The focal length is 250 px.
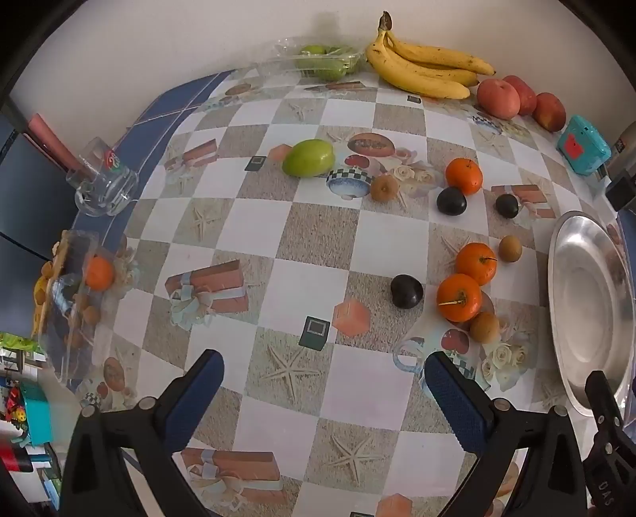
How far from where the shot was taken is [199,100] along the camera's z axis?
344mm

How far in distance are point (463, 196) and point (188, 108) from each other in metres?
0.495

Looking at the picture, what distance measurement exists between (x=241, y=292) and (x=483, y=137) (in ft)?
1.168

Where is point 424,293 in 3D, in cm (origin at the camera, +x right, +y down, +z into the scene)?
(8.6, 1.1, 19.3)

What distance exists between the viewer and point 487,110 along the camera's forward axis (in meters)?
0.250

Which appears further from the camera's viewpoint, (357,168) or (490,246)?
(357,168)

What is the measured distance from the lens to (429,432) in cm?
15.8

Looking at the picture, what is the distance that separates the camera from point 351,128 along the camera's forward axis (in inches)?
10.09

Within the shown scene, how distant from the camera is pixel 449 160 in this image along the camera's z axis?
229mm

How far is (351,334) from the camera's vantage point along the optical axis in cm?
18.9

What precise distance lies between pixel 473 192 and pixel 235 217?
0.244 metres

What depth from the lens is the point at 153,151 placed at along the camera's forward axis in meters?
0.310

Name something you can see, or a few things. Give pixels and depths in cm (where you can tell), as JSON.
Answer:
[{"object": "glass mug", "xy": [101, 181]}, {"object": "green fruit", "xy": [308, 158], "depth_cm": 21.2}]

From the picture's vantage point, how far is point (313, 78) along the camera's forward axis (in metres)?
0.311

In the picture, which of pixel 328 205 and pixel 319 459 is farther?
pixel 328 205

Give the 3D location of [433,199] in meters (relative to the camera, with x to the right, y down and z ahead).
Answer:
(0.111, -0.081, 0.218)

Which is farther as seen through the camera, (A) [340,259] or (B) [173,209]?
(B) [173,209]

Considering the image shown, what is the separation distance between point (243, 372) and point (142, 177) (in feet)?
1.132
